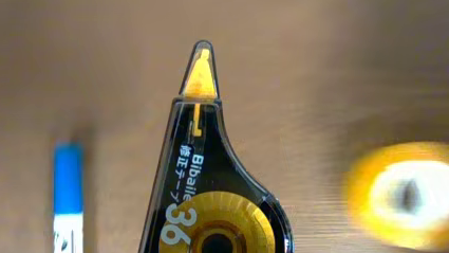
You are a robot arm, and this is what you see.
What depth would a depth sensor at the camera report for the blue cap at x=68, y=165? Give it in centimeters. Approx. 19.8 cm.
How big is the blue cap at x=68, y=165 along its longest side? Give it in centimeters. Approx. 4.1 cm.
